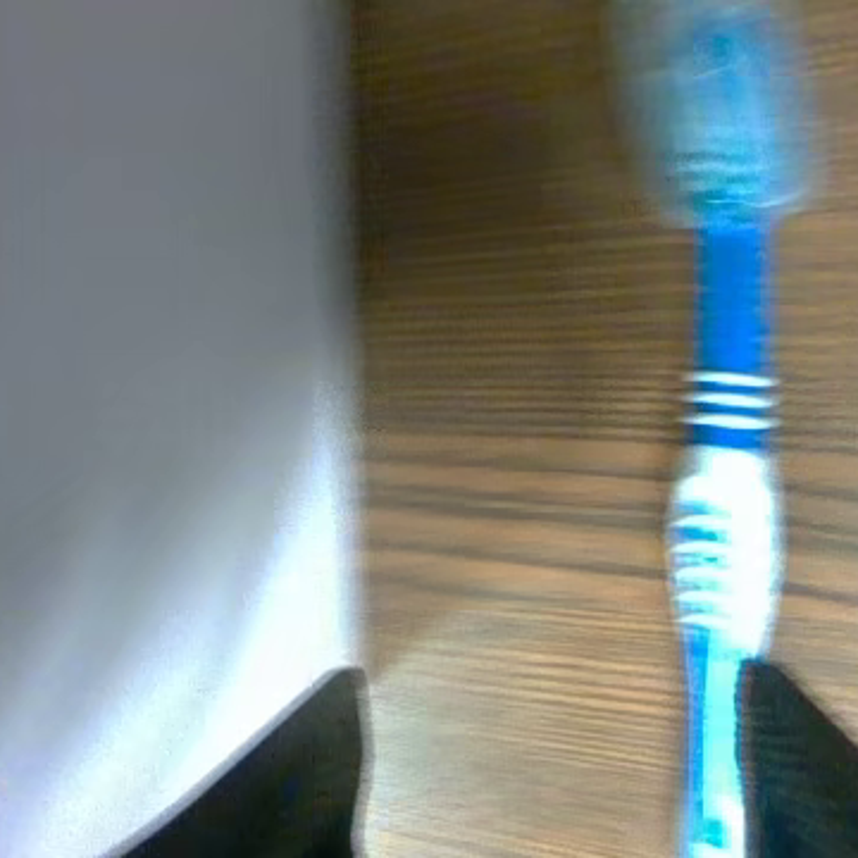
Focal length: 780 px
The alignment correction needed for the toothbrush at x=725, y=480 in the gripper's frame is 3.5cm to the right and 0.3cm up.
Counting only the direction the gripper points, the toothbrush at x=725, y=480 is ahead of the jaw tips by 5.3cm.
